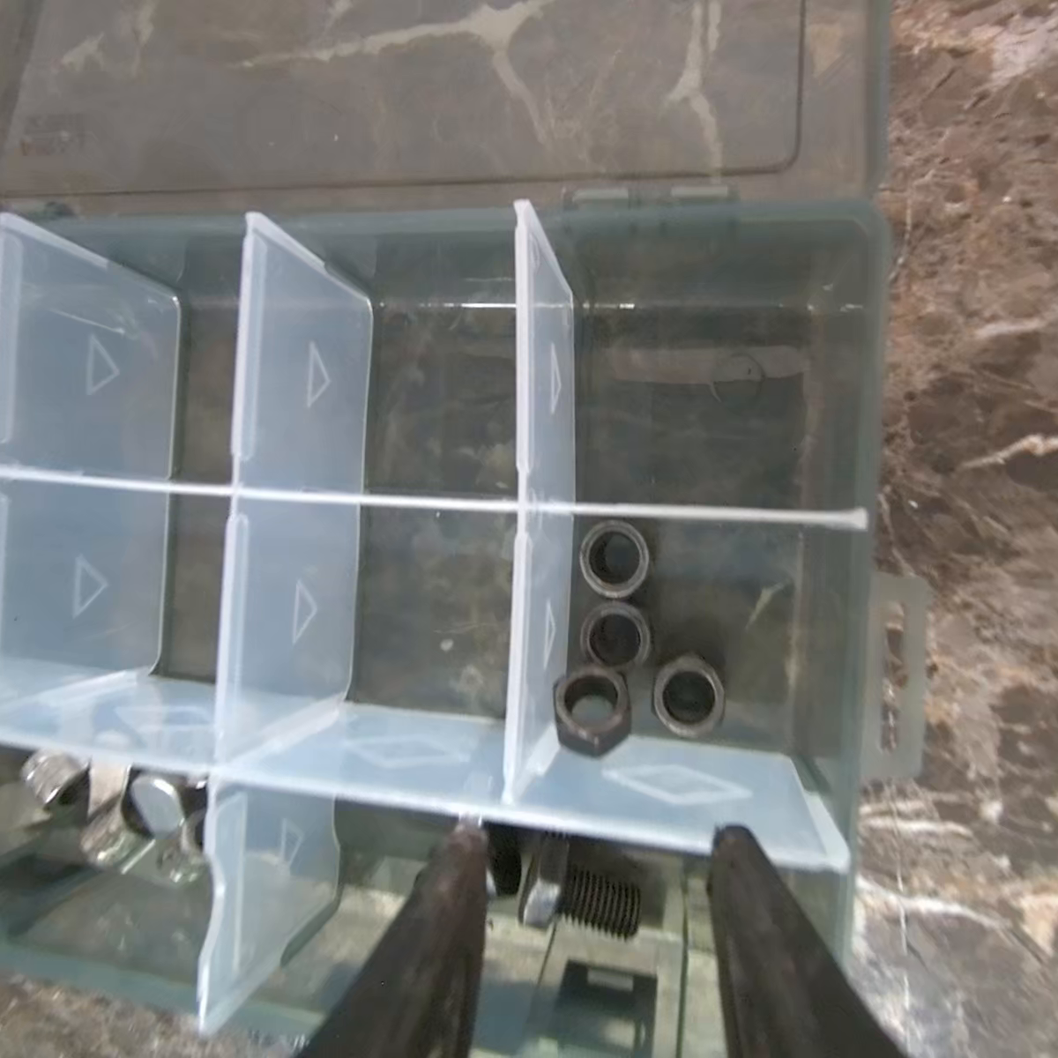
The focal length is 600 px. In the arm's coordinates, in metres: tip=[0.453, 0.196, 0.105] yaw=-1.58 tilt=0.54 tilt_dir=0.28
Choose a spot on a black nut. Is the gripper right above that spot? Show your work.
Black nut: pixel (591, 696)
Where the gripper would land: (648, 721)
Error right in the picture: about -0.016 m
Error up in the picture: about 0.009 m
Picture right, in the arm's axes = (cos(yaw), sin(yaw)) = (cos(-1.58), sin(-1.58)) = (-0.009, -1.000)
Picture up, in the arm's axes = (-sin(yaw), cos(yaw)) = (1.000, -0.009)
Move = error right * picture right + error up * picture up = -0.016 * (-0.009, -1.000) + 0.009 * (1.000, -0.009) = (0.009, 0.016) m
Target = tip + move = (0.453, 0.196) + (0.009, 0.016) = (0.462, 0.212) m
Length of the move = sqrt(0.009^2 + 0.016^2) = 0.018 m
Lined up (within 0.02 m)? 0.018 < 0.02, so yes
